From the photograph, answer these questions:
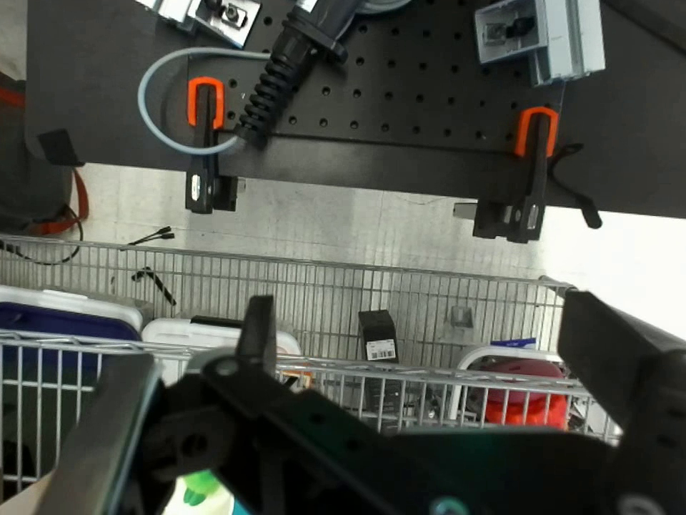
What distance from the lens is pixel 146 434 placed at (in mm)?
99

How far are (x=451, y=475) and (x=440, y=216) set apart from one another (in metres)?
1.11

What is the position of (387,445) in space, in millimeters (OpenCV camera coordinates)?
(7, 31, 86)

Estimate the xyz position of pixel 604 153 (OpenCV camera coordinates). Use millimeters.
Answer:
(218, -87, 445)

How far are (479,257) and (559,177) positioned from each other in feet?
2.46

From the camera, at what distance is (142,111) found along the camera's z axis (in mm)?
415

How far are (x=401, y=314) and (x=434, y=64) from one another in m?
0.77

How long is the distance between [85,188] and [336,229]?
58.2 centimetres

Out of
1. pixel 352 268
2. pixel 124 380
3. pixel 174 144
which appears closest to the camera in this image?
pixel 124 380

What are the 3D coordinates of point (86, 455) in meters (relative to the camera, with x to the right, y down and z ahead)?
(-0.044, 0.034, 0.088)

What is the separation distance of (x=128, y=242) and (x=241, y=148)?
2.855 feet

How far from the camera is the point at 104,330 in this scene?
901 mm

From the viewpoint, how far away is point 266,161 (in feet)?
1.45

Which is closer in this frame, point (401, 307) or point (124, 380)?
point (124, 380)

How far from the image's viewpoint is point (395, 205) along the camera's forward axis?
1169 mm

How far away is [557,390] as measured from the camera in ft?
1.69

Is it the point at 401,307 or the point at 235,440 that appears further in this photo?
the point at 401,307

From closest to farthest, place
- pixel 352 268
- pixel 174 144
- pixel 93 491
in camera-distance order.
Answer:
pixel 93 491 < pixel 174 144 < pixel 352 268

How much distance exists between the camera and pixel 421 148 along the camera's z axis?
442 millimetres

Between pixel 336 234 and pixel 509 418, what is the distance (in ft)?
1.72

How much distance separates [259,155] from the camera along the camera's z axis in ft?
1.45

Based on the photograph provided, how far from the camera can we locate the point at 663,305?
1193 mm

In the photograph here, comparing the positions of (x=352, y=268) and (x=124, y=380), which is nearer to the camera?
(x=124, y=380)
